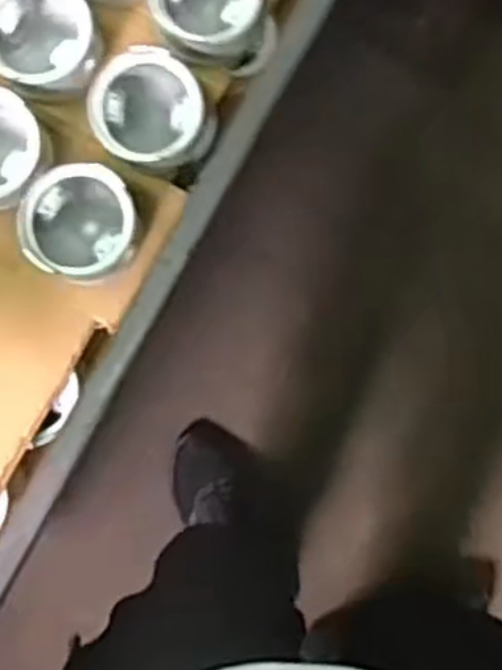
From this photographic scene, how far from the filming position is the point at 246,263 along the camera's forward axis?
124.6cm

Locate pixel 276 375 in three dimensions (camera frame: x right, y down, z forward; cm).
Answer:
(3.4, 5.2, 126.5)

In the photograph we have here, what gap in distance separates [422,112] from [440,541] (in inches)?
23.10

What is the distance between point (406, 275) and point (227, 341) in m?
0.262

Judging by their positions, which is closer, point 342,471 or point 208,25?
point 208,25

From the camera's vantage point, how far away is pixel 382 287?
4.171 feet

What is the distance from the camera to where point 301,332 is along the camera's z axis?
126.1cm

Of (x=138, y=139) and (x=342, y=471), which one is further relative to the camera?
(x=342, y=471)

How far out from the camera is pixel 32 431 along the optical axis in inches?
30.14

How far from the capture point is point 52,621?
45.32 inches

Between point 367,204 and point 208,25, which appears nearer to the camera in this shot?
point 208,25

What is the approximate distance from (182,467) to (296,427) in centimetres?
15.9

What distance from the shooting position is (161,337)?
1249 millimetres

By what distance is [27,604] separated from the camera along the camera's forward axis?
3.749 feet

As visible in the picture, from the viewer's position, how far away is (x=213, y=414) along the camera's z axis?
1.261 m

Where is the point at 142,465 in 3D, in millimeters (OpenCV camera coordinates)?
(-142, 165, 1237)

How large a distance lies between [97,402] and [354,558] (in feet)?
2.396

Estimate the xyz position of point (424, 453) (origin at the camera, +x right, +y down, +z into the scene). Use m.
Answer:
(0.232, 0.155, 1.281)

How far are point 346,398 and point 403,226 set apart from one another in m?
0.249

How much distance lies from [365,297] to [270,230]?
0.524 ft

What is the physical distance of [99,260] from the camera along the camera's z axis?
0.689 metres
